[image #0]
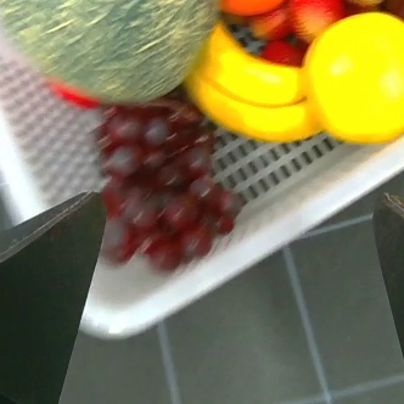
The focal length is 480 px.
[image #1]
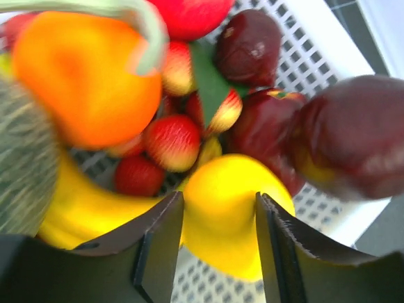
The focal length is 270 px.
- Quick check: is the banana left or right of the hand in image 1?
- left
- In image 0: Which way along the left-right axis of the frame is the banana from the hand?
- right
